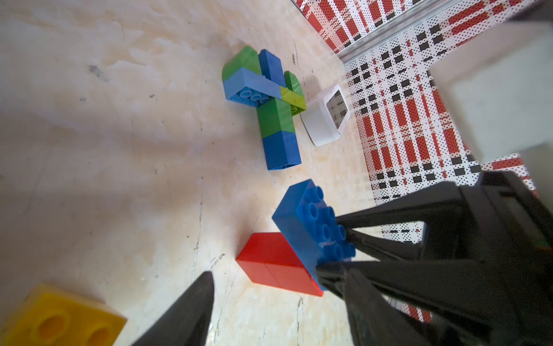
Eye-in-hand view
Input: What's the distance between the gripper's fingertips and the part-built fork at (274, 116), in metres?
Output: ~0.177 m
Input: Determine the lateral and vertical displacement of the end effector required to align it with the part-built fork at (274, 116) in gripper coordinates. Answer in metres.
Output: left 0.005 m and up 0.037 m
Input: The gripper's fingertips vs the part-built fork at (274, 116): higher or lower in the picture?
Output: lower
